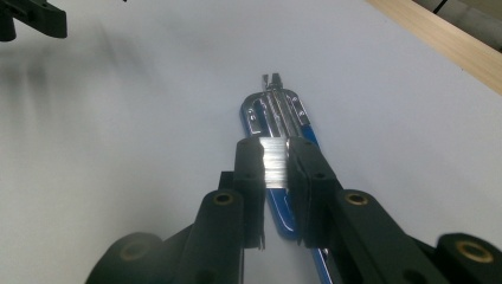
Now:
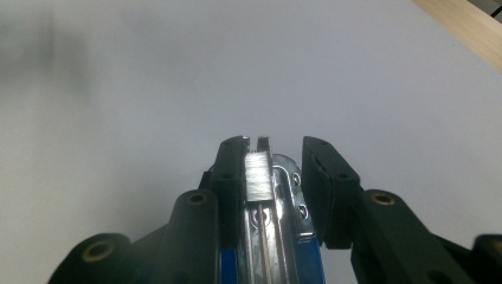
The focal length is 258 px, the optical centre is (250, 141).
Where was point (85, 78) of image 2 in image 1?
[142, 66]
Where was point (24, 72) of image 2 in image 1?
[96, 66]
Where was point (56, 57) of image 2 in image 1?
[115, 54]
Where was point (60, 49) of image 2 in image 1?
[117, 49]
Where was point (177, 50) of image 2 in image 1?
[202, 44]
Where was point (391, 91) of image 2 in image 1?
[354, 59]
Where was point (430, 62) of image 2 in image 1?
[379, 39]
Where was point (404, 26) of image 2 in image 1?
[360, 17]
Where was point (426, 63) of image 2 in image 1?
[376, 40]
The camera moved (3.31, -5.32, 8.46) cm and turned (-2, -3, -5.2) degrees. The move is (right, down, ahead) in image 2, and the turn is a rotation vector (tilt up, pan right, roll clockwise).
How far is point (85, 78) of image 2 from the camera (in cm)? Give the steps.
In image 1: (142, 66)
Lens distortion: small
With the camera's turn undone = (142, 66) rotated by (2, 3, 5.2) degrees = (164, 49)
Disparity in x = 164 - 85 = 79 px
Pixels from centre = 164 - 250 = -86 px
Depth = (focal length * move right - pixels from centre * move ahead) / disparity = (258 * 3.31 - (-86) * 8.46) / 79 = (853.98 - (-727.56)) / 79 = 1581.54 / 79 = 20.0 cm
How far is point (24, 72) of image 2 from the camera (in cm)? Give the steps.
In image 1: (96, 66)
Lens distortion: small
With the camera's turn undone = (96, 66) rotated by (2, 3, 5.2) degrees = (120, 46)
Disparity in x = 120 - 24 = 96 px
Pixels from centre = 120 - 250 = -130 px
Depth = (focal length * move right - pixels from centre * move ahead) / disparity = (258 * 3.31 - (-130) * 8.46) / 96 = (853.98 - (-1099.8)) / 96 = 1953.78 / 96 = 20.4 cm
